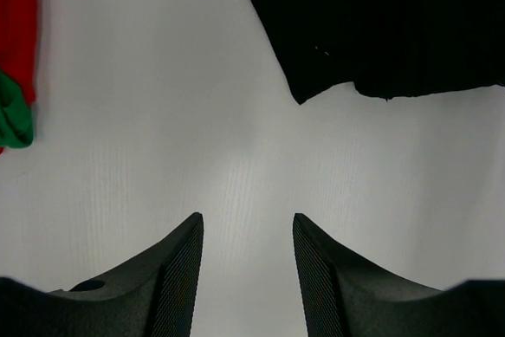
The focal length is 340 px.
axial distance tip to the black cloth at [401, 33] ... 26.6 cm
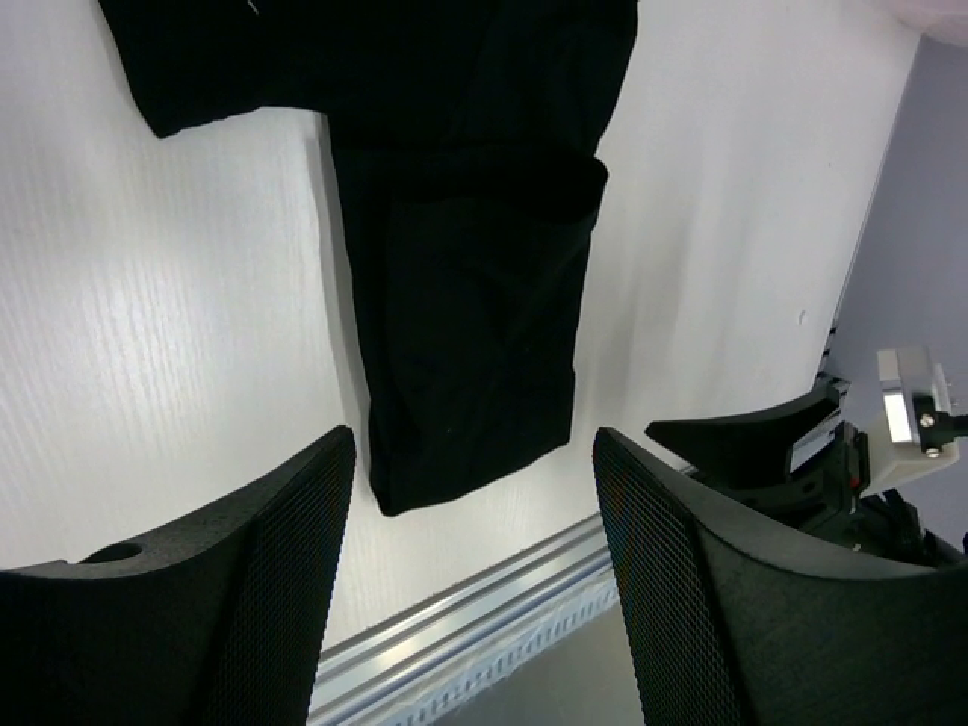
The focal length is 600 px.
axial distance tip to the black cloth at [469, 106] ... 18.7 cm
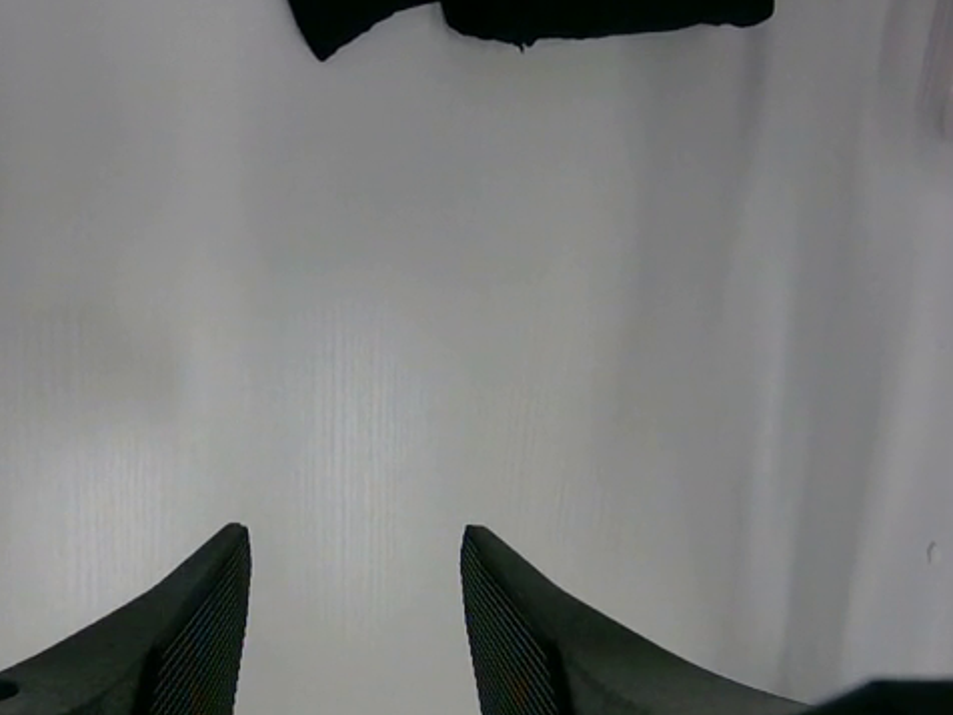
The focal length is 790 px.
axial distance tip to the black cloth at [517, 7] ... 30.0 cm
